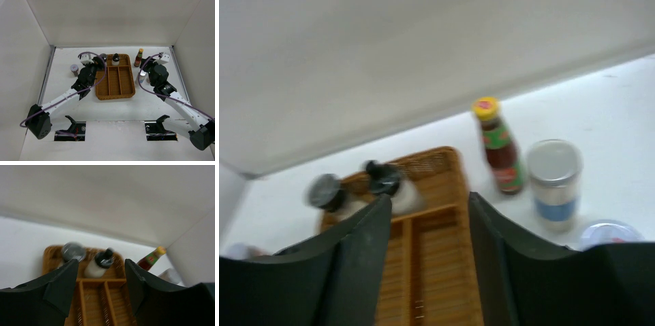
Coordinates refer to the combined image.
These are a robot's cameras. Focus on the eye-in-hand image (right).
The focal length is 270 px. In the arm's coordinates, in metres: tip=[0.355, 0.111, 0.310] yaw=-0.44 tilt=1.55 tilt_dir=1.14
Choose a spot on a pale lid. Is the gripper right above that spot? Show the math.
Pale lid: pixel (610, 234)
Where the gripper would land: (517, 303)
Error right in the picture: about 0.121 m
Error up in the picture: about 0.041 m
Picture right, in the arm's axes = (cos(yaw), sin(yaw)) = (cos(-0.44), sin(-0.44)) = (0.905, -0.426)
Picture up, in the arm's axes = (-sin(yaw), cos(yaw)) = (0.426, 0.905)
Move = error right * picture right + error up * picture up = 0.121 * (0.905, -0.426) + 0.041 * (0.426, 0.905) = (0.127, -0.014) m
Target = tip + move = (0.355, 0.111) + (0.127, -0.014) = (0.482, 0.097) m
Length of the move = sqrt(0.127^2 + (-0.014)^2) = 0.128 m
Lined up (within 0.02 m)? 0.128 >= 0.02, so no
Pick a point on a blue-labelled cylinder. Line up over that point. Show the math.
Blue-labelled cylinder: pixel (552, 181)
Where the gripper would land: (517, 303)
Error right in the picture: about 0.077 m
Error up in the picture: about 0.087 m
Picture right, in the arm's axes = (cos(yaw), sin(yaw)) = (cos(-0.44), sin(-0.44)) = (0.905, -0.426)
Picture up, in the arm's axes = (-sin(yaw), cos(yaw)) = (0.426, 0.905)
Move = error right * picture right + error up * picture up = 0.077 * (0.905, -0.426) + 0.087 * (0.426, 0.905) = (0.107, 0.046) m
Target = tip + move = (0.355, 0.111) + (0.107, 0.046) = (0.462, 0.157) m
Length of the move = sqrt(0.107^2 + 0.046^2) = 0.116 m
Lined up before the move (within 0.02 m)? 0.116 >= 0.02, so no
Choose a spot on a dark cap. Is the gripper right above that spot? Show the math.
Dark cap: pixel (389, 187)
Where the gripper would land: (517, 303)
Error right in the picture: about -0.148 m
Error up in the picture: about 0.156 m
Picture right, in the arm's axes = (cos(yaw), sin(yaw)) = (cos(-0.44), sin(-0.44)) = (0.905, -0.426)
Picture up, in the arm's axes = (-sin(yaw), cos(yaw)) = (0.426, 0.905)
Move = error right * picture right + error up * picture up = -0.148 * (0.905, -0.426) + 0.156 * (0.426, 0.905) = (-0.067, 0.204) m
Target = tip + move = (0.355, 0.111) + (-0.067, 0.204) = (0.288, 0.315) m
Length of the move = sqrt((-0.067)^2 + 0.204^2) = 0.215 m
Lined up (within 0.02 m)? 0.215 >= 0.02, so no
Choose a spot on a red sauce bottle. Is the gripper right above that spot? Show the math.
Red sauce bottle: pixel (499, 146)
Where the gripper would land: (517, 303)
Error right in the picture: about 0.028 m, after correcting for the viewing angle (in raw pixels, the point is left of the landing spot)
Error up in the picture: about 0.168 m
Picture right, in the arm's axes = (cos(yaw), sin(yaw)) = (cos(-0.44), sin(-0.44)) = (0.905, -0.426)
Picture up, in the arm's axes = (-sin(yaw), cos(yaw)) = (0.426, 0.905)
Move = error right * picture right + error up * picture up = 0.028 * (0.905, -0.426) + 0.168 * (0.426, 0.905) = (0.097, 0.140) m
Target = tip + move = (0.355, 0.111) + (0.097, 0.140) = (0.452, 0.251) m
Length of the move = sqrt(0.097^2 + 0.140^2) = 0.170 m
Lined up (within 0.02 m)? 0.170 >= 0.02, so no
